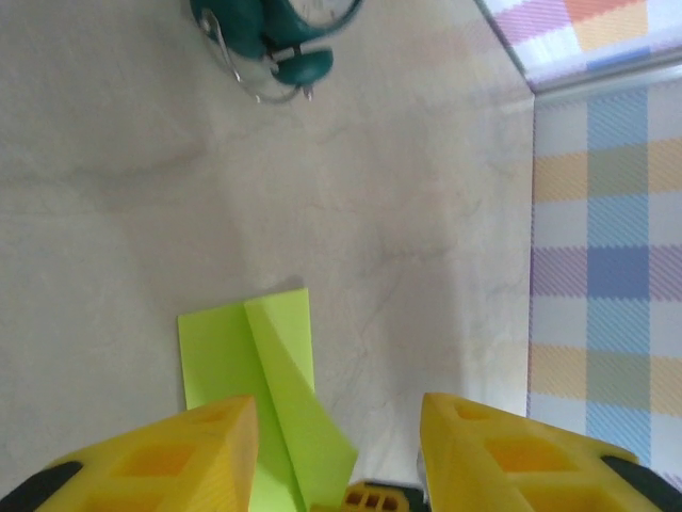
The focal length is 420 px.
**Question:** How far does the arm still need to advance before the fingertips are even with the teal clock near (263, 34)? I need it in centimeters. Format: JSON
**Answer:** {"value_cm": 16.3}

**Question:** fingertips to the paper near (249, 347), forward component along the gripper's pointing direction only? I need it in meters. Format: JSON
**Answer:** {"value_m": 0.125}

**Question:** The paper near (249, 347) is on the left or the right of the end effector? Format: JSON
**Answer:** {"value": "left"}

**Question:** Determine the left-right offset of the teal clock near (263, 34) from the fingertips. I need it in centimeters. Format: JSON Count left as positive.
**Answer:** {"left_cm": 3.5}

